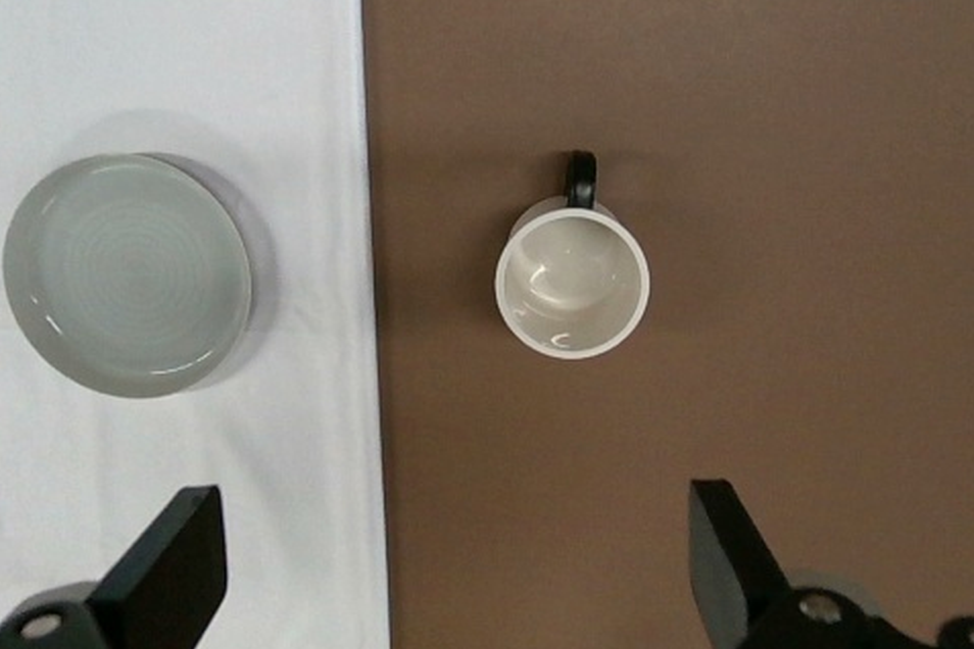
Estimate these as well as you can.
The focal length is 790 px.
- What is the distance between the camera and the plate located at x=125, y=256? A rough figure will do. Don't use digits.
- fifty-eight centimetres
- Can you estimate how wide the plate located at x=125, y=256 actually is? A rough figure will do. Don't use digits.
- eighteen centimetres
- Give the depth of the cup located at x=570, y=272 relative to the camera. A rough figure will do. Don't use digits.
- fifty-seven centimetres
